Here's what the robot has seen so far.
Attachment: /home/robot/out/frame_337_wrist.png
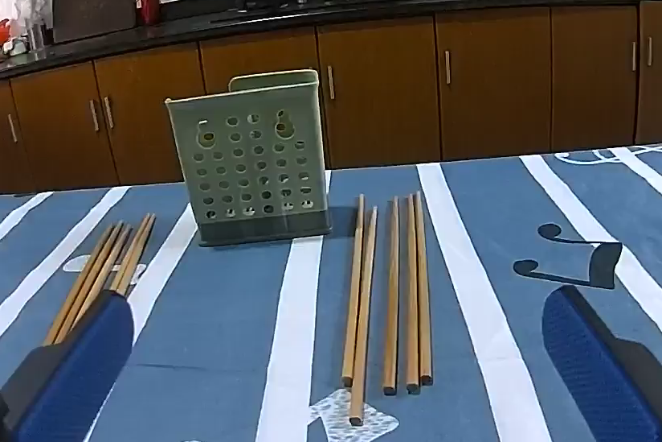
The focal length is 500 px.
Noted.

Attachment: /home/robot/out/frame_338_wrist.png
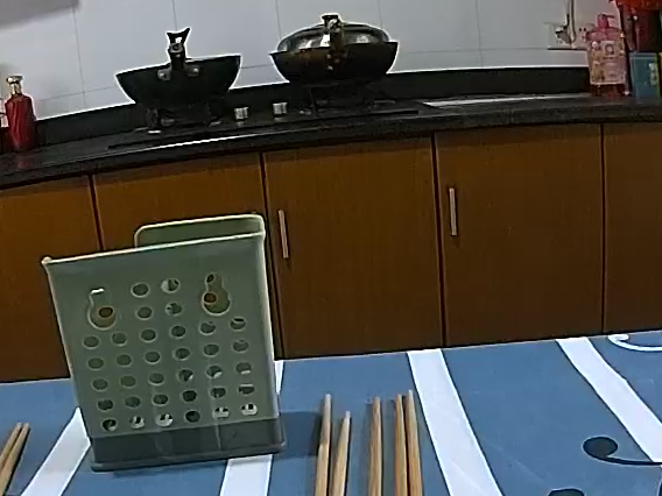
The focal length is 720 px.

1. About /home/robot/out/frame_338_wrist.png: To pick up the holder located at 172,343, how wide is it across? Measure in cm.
13.0
